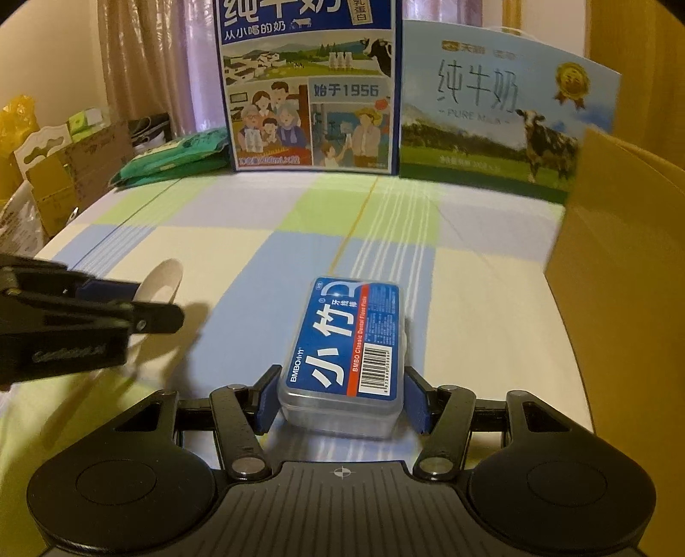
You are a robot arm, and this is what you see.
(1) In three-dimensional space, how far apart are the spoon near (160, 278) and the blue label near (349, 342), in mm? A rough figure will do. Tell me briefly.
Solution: About 133 mm, straight-line.
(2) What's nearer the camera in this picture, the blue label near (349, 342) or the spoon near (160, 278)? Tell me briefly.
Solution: Going with the blue label.
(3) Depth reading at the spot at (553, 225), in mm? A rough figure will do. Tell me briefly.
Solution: The camera is 293 mm from the spot at (553, 225).
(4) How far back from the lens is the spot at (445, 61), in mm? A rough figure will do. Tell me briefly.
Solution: 264 mm, roughly.
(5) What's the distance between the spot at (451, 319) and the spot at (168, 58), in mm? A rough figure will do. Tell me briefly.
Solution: It comes to 1577 mm.
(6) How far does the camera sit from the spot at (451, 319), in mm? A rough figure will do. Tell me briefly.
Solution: 201 mm, roughly.
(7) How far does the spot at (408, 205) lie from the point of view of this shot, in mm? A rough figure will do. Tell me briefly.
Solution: 318 mm or so.
